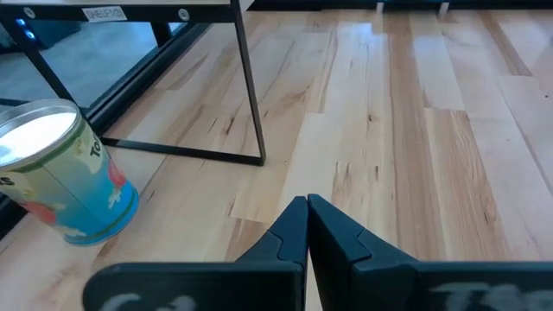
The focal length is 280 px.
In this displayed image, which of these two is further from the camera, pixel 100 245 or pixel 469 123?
pixel 469 123

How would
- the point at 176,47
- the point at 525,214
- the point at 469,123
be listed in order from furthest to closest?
1. the point at 176,47
2. the point at 469,123
3. the point at 525,214

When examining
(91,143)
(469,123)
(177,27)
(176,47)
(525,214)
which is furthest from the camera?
(177,27)

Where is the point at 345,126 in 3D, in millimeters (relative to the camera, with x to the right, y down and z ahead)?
(71, -34, 302)

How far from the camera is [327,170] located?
0.862 feet

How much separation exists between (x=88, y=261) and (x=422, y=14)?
584 mm

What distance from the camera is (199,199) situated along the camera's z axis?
9.90 inches

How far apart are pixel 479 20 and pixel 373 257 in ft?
1.817

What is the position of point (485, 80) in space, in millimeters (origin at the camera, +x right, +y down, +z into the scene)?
(252, -95, 339)

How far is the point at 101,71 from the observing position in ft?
7.213

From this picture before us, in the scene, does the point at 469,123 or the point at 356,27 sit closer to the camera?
the point at 469,123

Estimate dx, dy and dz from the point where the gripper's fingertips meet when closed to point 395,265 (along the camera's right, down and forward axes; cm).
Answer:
(0.7, -0.3, -6.8)

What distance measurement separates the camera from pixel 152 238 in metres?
0.229

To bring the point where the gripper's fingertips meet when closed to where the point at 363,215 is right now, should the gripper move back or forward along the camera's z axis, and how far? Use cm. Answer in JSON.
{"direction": "forward", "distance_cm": 11.9}

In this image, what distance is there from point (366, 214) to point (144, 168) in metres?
0.218

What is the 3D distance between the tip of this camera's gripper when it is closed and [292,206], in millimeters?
18

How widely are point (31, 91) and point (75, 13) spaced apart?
2.582m

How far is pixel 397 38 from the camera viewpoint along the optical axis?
1.410 ft

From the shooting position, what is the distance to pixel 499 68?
354mm

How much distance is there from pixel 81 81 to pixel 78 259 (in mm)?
2423

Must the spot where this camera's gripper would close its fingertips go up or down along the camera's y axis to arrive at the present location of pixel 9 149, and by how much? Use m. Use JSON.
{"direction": "up", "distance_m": 0.024}

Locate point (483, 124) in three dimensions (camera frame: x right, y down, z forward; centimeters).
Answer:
(21.2, -3.5, 28.8)

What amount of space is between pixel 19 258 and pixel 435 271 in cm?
30.6

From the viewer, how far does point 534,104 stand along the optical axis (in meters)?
0.302

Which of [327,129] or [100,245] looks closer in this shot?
[100,245]

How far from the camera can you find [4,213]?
0.793 feet

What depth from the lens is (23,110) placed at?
198mm
